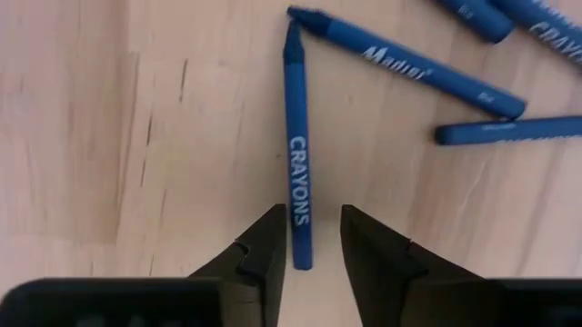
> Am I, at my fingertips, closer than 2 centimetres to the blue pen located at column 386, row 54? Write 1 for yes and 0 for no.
0
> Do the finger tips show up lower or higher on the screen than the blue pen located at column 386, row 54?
The finger tips are lower in the frame.
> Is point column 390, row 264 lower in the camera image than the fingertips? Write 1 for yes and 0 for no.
1.
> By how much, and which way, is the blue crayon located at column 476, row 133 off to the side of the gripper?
6 centimetres right or so.
